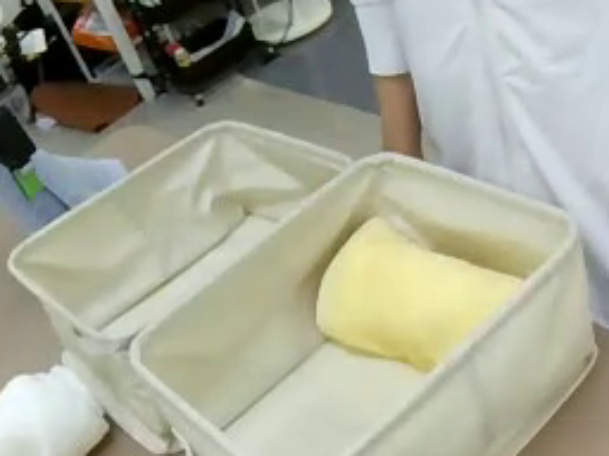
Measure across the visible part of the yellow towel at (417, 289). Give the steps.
Real size: about 9.1 cm
Edge pixels: (389, 356), (434, 252)
Size in the image = sqrt((434 - 389)^2 + (356 - 252)^2) = 113 px
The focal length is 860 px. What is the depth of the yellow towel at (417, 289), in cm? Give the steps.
Distance = focal length * real size / size in the image = 860 * 9.1 / 113 = 69.3 cm
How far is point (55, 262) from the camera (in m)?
0.831
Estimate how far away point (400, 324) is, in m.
0.647
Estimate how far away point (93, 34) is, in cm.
354.0
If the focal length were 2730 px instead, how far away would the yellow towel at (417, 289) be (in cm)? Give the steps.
Distance = focal length * real size / size in the image = 2730 * 9.1 / 113 = 219.8 cm
